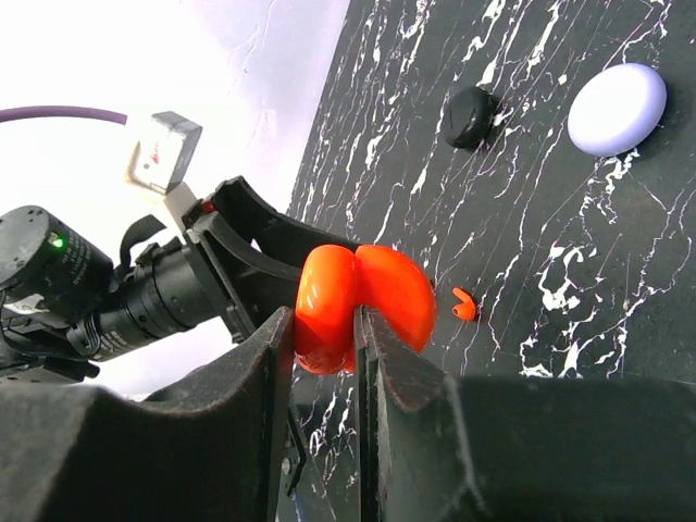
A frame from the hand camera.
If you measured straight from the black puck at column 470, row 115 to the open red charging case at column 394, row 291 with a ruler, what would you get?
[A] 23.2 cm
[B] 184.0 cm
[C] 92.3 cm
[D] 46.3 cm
A
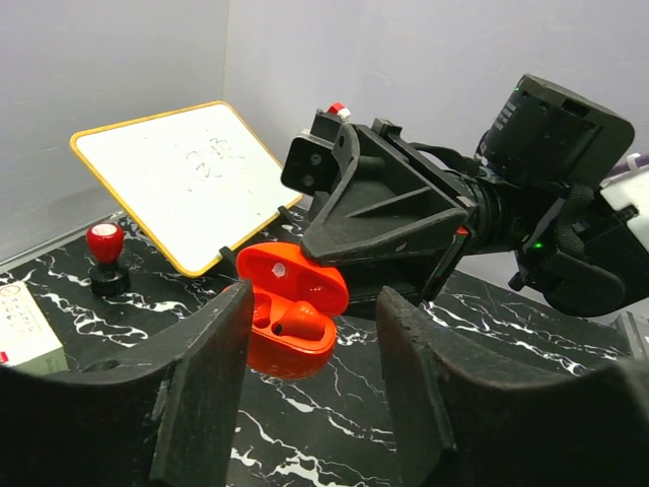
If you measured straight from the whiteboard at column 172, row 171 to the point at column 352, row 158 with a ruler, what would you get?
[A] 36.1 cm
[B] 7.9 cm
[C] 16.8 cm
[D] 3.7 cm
A
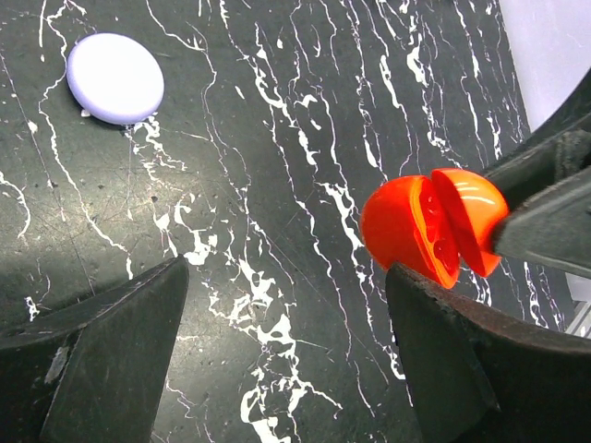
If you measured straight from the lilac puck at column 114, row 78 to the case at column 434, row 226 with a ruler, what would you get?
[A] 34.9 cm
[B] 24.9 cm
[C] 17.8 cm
C
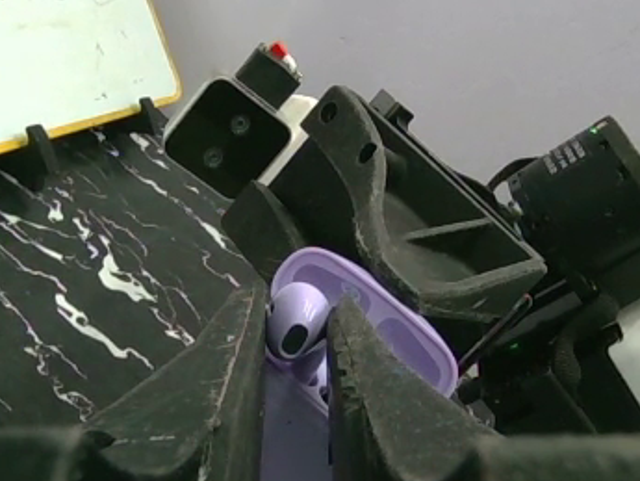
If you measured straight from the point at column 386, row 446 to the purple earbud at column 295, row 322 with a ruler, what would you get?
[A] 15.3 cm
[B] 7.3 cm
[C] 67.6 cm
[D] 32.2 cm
B
